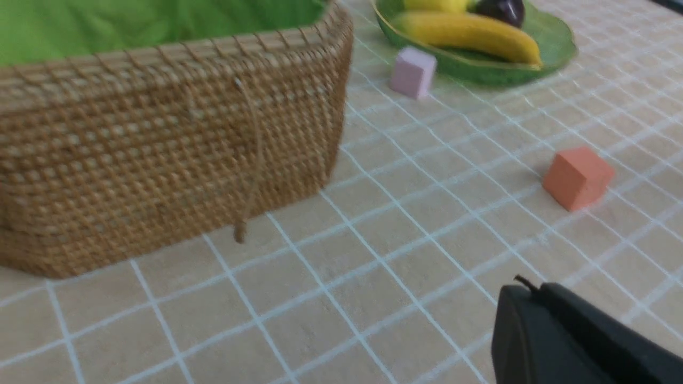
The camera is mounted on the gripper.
Operator: Which way, right or left, should the orange cube seen at 579,175 be shifted to be centred horizontally in the image?
[A] right
[B] left
Robot: [B] left
Operator: Compared with the basket seen at 169,139, is the orange cube seen at 579,175 farther from the camera or closer to it?
[A] closer
[B] farther
Robot: [B] farther
Operator: The basket seen at 169,139 is the destination. Which way should the orange cube seen at 579,175 be pushed: left or right?
[A] left
[B] right
Robot: [A] left
Operator: Is the orange cube seen at 579,175 narrow enough for a 76 millimeters grip?
[A] No
[B] Yes
Robot: [B] Yes
